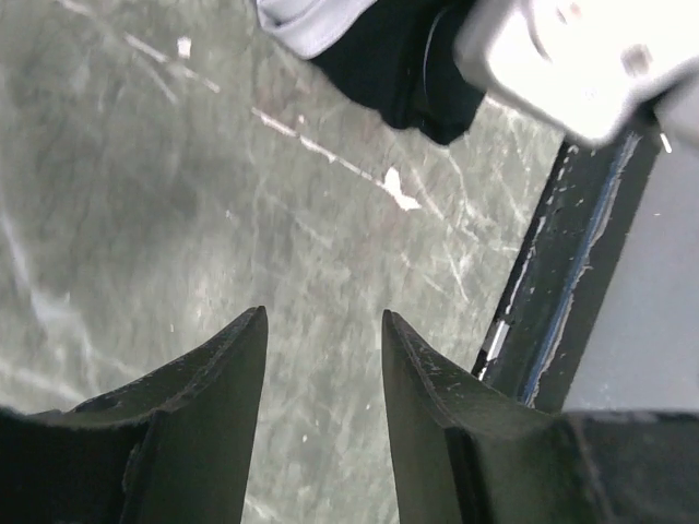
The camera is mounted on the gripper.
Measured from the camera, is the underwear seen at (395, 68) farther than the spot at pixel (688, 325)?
nope
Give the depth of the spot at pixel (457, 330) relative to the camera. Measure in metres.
About 0.322 metres.
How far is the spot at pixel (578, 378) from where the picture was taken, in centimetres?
Roughly 41.1 centimetres.
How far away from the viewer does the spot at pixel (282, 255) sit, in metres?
Roughly 0.240 metres.
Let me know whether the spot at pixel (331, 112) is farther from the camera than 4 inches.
yep
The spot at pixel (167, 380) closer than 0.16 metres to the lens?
yep
